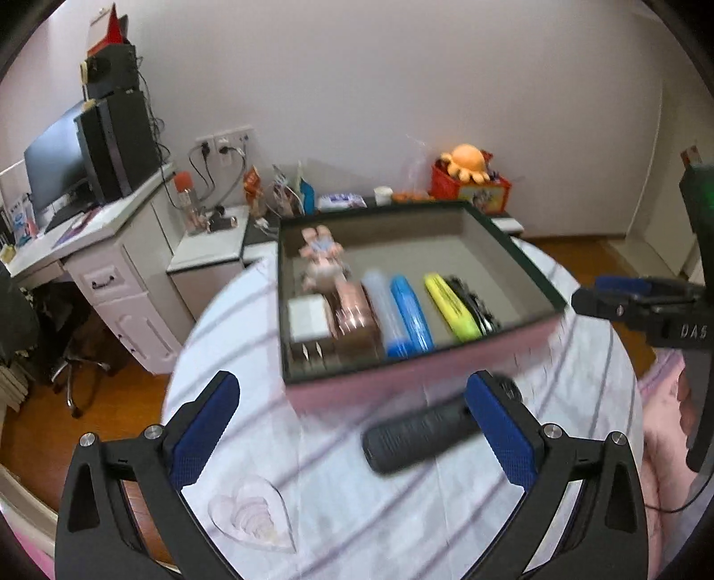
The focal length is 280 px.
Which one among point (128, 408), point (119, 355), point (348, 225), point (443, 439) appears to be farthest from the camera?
point (119, 355)

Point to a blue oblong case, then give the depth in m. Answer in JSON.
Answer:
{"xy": [411, 314], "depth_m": 0.271}

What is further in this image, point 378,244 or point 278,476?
point 378,244

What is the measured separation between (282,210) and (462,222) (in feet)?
2.71

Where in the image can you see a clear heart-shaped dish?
(254,517)

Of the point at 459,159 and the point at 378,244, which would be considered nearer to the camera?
the point at 378,244

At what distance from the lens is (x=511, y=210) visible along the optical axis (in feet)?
4.54

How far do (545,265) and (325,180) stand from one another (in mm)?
974

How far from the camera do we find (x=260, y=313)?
297mm

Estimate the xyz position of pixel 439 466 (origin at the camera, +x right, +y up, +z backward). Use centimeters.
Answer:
(7.0, -13.6, -17.8)

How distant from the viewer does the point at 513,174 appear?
122.0 cm

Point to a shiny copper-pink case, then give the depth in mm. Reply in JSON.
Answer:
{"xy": [352, 319], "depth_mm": 232}

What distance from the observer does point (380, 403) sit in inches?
8.72

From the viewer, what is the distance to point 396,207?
366mm

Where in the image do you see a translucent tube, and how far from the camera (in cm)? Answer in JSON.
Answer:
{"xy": [383, 307], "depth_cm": 26.9}

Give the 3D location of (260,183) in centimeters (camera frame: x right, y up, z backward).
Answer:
(-37.6, 46.4, -104.1)

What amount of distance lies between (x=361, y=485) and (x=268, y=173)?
1143 mm

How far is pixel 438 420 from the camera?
0.20m

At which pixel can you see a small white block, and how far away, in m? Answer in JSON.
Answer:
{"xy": [307, 318], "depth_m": 0.260}

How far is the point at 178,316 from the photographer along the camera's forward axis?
0.89 m

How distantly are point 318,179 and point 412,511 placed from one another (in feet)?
3.83

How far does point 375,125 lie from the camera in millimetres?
976
